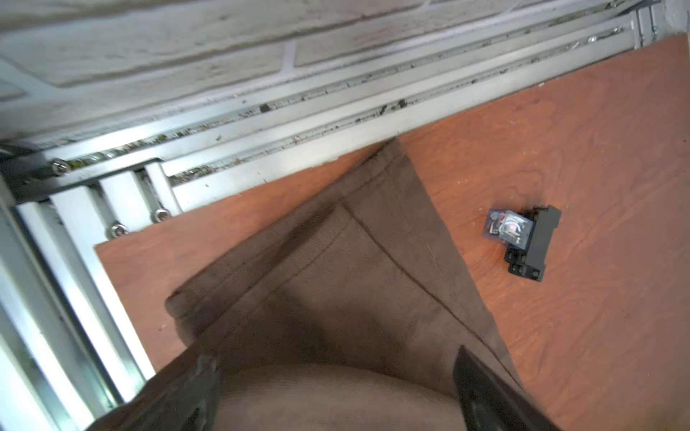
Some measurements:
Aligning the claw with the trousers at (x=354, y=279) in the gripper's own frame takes 1.2 centimetres right and 4.7 centimetres down.
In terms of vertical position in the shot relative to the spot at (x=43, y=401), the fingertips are further up.
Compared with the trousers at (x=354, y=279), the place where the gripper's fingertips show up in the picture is lower.
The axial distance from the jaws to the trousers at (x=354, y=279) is 9.8 centimetres.
